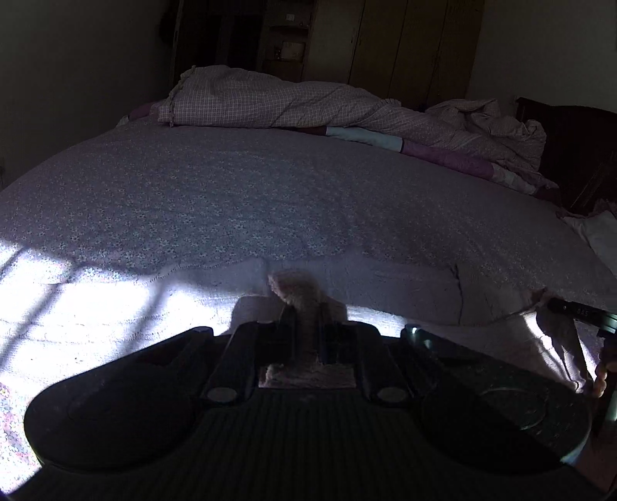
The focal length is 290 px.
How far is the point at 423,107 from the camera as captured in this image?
94.09 inches

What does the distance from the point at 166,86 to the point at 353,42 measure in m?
1.815

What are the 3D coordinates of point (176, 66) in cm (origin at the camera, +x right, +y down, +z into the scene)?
(-119.5, -161.2, 206.6)

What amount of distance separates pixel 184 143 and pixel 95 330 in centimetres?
54.5

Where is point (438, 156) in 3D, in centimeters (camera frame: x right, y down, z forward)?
(49.5, -33.2, 99.2)

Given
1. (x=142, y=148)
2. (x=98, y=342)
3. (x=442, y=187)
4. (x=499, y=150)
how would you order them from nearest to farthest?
(x=98, y=342) → (x=142, y=148) → (x=442, y=187) → (x=499, y=150)

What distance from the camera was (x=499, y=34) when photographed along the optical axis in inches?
64.46

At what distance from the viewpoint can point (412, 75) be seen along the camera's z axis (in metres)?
2.266

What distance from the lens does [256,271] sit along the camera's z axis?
0.293m

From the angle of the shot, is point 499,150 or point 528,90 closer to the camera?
point 499,150

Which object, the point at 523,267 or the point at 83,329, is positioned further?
the point at 523,267

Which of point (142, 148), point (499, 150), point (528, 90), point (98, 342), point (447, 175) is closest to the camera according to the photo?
point (98, 342)

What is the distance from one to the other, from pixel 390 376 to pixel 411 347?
0.74 inches

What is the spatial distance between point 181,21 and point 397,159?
241.3cm

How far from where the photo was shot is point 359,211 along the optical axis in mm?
490

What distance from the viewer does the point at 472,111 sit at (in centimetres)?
119.8

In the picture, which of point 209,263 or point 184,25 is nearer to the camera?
point 209,263

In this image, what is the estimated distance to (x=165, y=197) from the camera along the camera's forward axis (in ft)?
1.324

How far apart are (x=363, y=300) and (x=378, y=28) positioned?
2687 millimetres

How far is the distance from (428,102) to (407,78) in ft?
1.043

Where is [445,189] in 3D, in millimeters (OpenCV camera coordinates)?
(372, -145, 712)

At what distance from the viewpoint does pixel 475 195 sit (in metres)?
0.739

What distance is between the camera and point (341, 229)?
1.394ft
